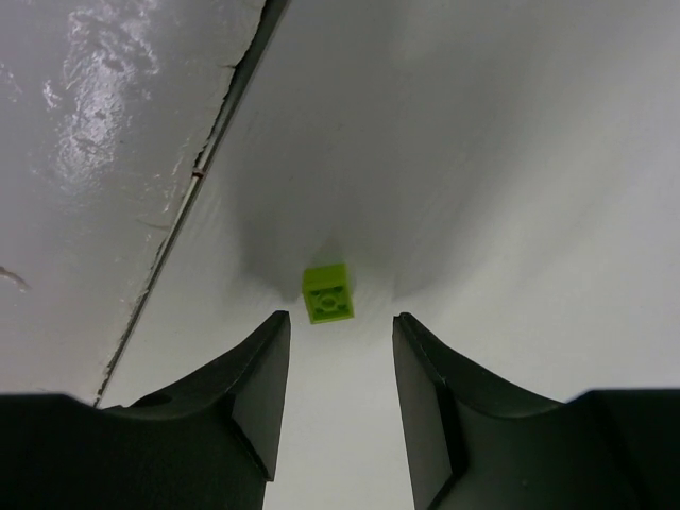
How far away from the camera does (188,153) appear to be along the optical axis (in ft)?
0.399

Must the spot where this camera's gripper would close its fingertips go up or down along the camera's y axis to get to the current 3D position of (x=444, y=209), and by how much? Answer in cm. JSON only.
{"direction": "up", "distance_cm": 3.8}

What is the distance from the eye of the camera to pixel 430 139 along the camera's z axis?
128 millimetres

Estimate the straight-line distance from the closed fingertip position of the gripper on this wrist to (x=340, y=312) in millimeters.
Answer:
3

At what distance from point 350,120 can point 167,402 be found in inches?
3.54

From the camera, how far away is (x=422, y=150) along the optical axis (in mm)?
130

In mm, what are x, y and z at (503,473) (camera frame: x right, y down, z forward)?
(21, 28, 55)

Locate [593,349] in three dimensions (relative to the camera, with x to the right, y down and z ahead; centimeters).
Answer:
(10.3, 3.7, 17.4)

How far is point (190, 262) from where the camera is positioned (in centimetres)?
14.5

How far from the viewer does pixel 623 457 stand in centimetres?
3.3

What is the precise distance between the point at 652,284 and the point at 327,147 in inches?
5.31

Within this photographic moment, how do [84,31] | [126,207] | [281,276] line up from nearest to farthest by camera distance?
[84,31], [126,207], [281,276]

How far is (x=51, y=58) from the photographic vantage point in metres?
0.107

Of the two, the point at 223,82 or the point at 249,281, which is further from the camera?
the point at 249,281

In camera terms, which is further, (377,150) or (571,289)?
(571,289)

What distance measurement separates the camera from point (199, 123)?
11.7 centimetres

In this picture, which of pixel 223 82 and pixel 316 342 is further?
pixel 316 342

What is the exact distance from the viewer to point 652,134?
0.131 metres

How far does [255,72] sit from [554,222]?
109mm

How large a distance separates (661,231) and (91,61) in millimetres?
188

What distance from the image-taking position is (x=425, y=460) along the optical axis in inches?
3.65

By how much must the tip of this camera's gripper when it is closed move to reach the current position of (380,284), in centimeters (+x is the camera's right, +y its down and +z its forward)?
(1.5, -1.3, 0.4)

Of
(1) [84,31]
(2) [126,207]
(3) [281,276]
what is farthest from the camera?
(3) [281,276]

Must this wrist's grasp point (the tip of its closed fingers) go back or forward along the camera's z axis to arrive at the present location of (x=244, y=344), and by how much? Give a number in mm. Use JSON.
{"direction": "back", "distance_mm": 38}

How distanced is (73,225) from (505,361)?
0.551 feet

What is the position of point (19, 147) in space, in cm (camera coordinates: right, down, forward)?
(-9.4, -3.2, 11.8)

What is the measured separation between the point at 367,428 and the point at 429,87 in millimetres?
147
